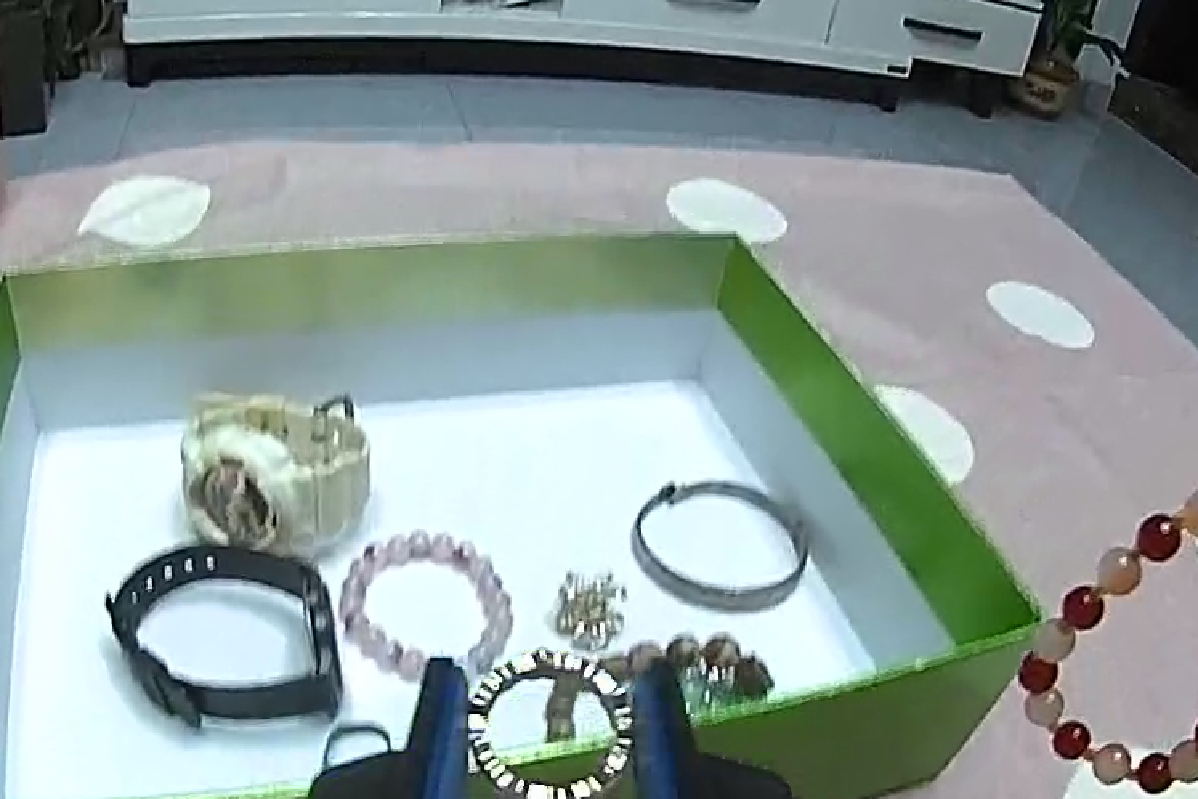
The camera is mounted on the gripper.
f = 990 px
Cropping in from just one edge, from which edge, bottom or top, would the cream watch near x=271, y=470 survive longer than the black watch near x=223, y=636? Format: JSON
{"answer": "bottom"}

If a curtain were drawn across the photo starting from the left edge, would the black watch near x=223, y=636 be hidden before the centre is? Format: JSON
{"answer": "yes"}

If the robot turns its camera a little to the right, does the black watch near x=223, y=636 move toward the middle of the view? Format: JSON
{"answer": "no"}

